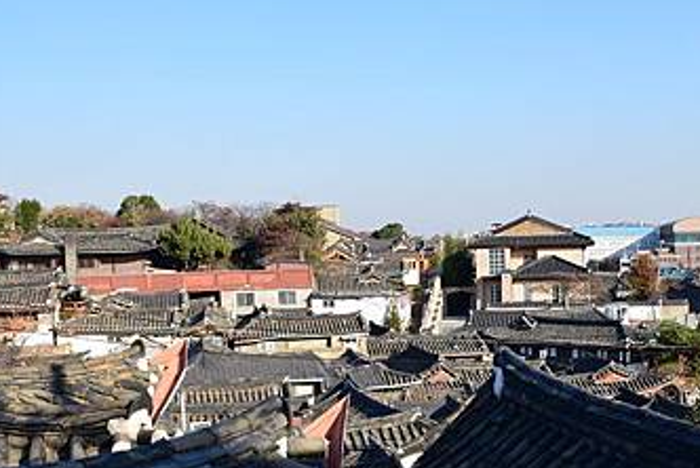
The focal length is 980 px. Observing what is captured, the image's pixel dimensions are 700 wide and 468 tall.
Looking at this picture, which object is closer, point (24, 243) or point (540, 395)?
point (540, 395)

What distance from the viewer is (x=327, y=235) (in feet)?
241

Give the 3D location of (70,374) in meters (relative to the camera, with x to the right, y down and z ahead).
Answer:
(-3.34, 1.70, 12.11)

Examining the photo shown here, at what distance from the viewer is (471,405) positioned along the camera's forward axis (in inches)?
367

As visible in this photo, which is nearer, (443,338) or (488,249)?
(443,338)

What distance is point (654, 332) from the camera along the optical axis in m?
43.1

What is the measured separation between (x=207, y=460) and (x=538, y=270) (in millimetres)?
57961

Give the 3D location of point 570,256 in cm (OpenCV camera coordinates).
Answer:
(1503, 149, 6607)

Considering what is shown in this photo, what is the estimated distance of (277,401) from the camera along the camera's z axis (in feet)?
16.8

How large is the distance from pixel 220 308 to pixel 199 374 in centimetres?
2015

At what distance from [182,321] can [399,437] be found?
30.2 meters

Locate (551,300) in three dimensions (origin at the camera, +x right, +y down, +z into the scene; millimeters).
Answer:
(12568, 4132, 60432)

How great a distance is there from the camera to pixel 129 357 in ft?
47.7

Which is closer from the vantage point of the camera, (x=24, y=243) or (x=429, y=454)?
(x=429, y=454)

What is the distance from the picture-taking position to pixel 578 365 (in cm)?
3594

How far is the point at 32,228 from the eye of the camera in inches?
2660

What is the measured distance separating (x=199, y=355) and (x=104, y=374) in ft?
67.5

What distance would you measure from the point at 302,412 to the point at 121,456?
1.83 meters

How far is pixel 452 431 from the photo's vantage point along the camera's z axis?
9.11m

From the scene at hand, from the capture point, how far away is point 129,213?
77.4 metres

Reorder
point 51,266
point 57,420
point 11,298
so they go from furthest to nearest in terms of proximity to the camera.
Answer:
point 51,266 > point 11,298 > point 57,420

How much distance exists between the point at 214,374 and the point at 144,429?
23.9m

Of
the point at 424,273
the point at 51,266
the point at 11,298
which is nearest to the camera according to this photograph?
the point at 11,298
